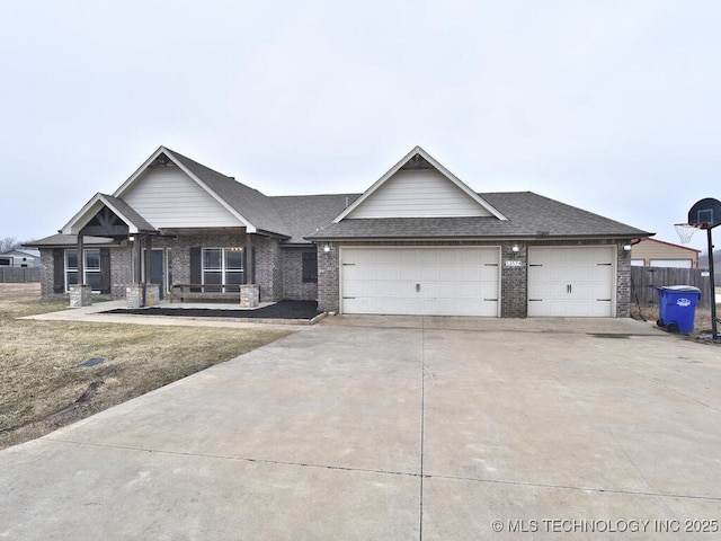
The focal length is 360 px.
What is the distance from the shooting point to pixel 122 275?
1700 cm

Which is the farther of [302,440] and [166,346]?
[166,346]

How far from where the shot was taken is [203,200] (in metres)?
14.4

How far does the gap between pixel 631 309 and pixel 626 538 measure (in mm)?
14528

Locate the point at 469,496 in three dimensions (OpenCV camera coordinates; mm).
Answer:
(826, 1717, 2725)

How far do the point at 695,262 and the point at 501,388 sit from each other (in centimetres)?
3976

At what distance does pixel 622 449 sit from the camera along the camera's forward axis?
3.47 meters

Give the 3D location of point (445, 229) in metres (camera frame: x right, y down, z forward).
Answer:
(2.92, -1.41, 12.30)

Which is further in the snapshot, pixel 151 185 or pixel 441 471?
pixel 151 185

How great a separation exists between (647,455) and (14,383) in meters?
8.09

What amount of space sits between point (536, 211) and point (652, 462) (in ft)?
41.4

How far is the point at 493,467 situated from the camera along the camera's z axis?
3.13 meters

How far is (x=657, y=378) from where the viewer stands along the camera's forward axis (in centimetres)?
584

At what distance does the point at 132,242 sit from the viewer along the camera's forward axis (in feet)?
54.8

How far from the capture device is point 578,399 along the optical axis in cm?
482

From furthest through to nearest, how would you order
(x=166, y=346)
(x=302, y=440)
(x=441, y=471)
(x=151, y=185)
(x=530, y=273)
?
(x=151, y=185), (x=530, y=273), (x=166, y=346), (x=302, y=440), (x=441, y=471)

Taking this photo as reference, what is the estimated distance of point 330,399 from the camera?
15.6 ft

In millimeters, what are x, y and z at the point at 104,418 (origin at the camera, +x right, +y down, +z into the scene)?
(-2950, 1705, 4125)

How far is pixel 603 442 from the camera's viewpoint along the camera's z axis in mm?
3605

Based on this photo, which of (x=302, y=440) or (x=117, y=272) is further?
(x=117, y=272)

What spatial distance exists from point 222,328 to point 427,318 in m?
6.49

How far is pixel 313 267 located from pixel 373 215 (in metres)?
4.47

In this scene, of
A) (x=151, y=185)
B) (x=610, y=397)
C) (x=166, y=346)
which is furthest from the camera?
(x=151, y=185)
